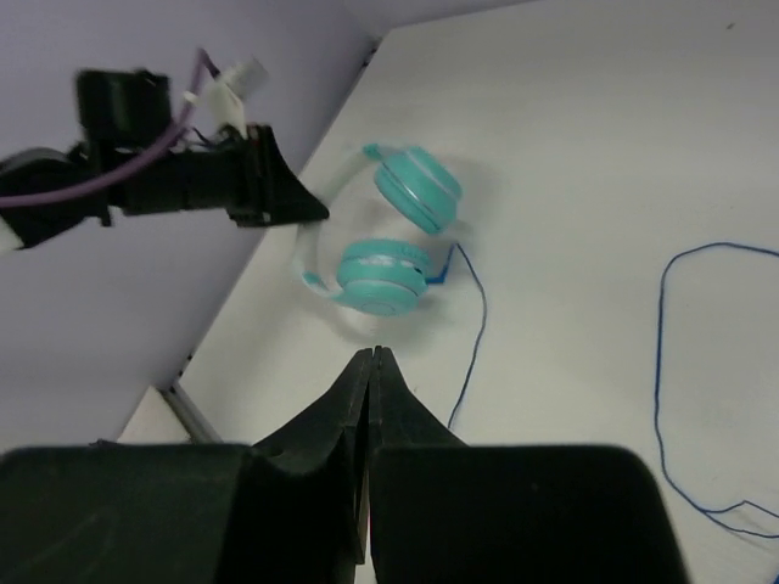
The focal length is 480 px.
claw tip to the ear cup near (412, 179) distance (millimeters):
288
